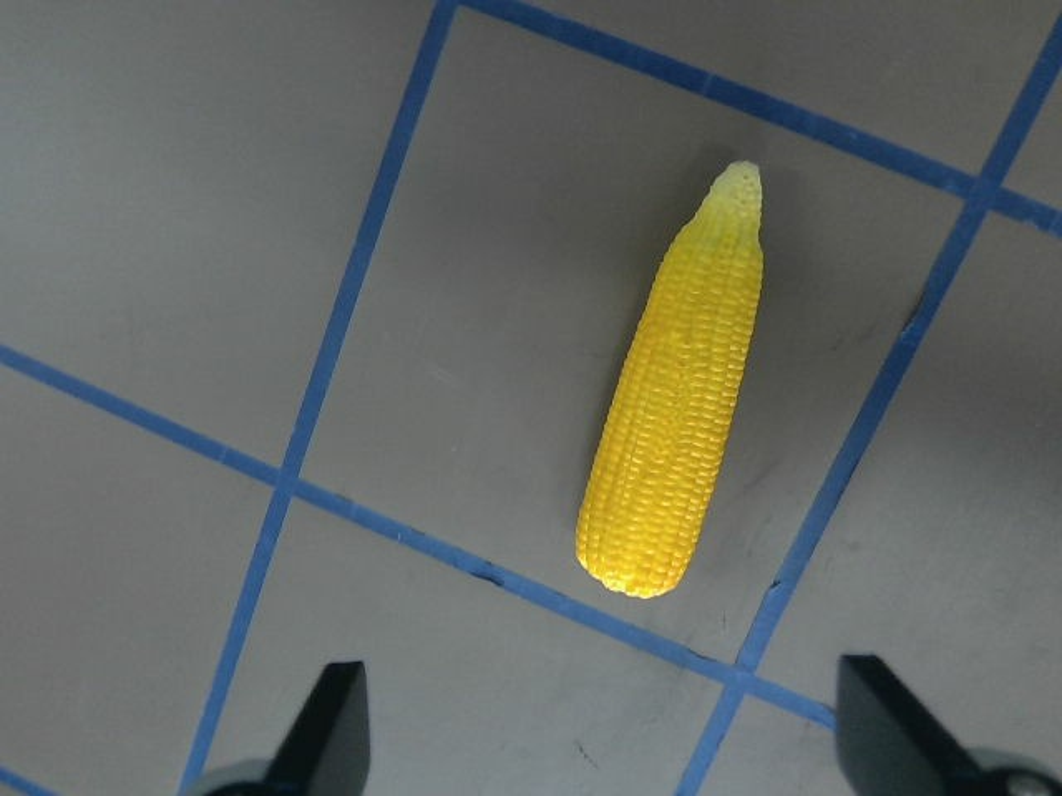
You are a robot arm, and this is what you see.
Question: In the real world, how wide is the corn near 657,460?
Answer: 4.7 centimetres

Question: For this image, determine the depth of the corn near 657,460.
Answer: 30.7 centimetres

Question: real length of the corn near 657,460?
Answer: 18.1 centimetres

